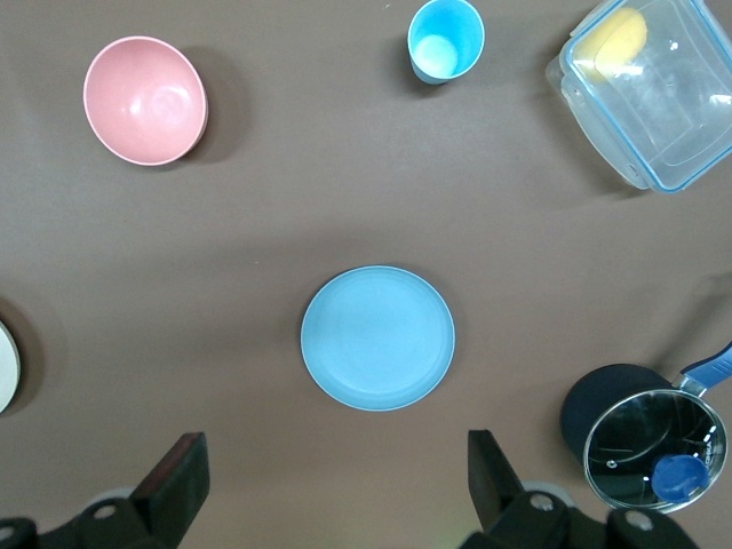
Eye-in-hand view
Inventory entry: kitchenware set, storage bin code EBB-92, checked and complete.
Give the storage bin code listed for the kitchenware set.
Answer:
The storage bin code is EBB-92.
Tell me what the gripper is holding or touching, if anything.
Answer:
The gripper isn't holding anything.
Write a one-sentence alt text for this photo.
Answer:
Kitchenware, including a pink bowl, a blue plate, a blue cup, a clear container and a dark pot, is spread out on a grey-brown surface below a robot gripper.
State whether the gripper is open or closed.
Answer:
The gripper is open.
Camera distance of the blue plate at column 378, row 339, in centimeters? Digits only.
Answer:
59.3
